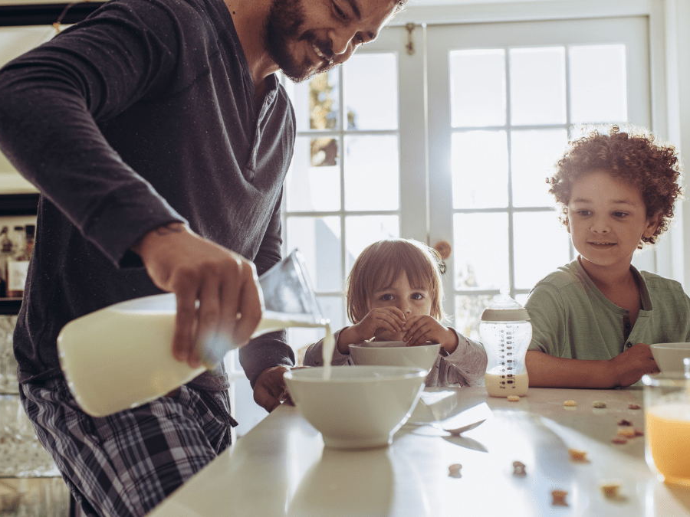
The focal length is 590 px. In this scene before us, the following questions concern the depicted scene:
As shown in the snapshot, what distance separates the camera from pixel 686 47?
2.21 metres

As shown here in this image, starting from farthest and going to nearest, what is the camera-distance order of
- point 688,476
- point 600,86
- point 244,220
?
point 600,86
point 244,220
point 688,476

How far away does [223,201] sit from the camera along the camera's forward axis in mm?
916

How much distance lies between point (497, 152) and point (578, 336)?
1.21 metres

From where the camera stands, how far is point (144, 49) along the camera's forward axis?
74 cm

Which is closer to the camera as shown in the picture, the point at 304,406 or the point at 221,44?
the point at 304,406

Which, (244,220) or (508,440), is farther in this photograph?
(244,220)

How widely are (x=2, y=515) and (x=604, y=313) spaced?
1964 millimetres

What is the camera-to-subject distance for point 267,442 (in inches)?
25.3

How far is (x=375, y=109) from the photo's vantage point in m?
2.42

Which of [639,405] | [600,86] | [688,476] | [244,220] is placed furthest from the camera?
[600,86]

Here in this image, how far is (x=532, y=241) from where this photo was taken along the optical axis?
93.6 inches

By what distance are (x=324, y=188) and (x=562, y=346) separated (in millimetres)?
1341

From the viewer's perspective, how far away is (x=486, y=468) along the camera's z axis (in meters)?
0.54

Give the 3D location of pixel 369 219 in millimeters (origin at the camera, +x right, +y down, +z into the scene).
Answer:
(101, -159, 2406)

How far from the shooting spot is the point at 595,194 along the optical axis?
1431mm

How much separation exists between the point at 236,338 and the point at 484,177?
2.05 metres

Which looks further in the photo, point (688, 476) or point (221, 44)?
point (221, 44)

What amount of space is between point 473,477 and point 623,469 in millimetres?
140

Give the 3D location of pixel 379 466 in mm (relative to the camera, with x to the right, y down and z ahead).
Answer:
(32, 193, 545)

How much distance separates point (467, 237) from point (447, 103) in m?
0.55

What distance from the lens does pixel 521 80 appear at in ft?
7.84

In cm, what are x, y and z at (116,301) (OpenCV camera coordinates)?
(-31, 6, 81)
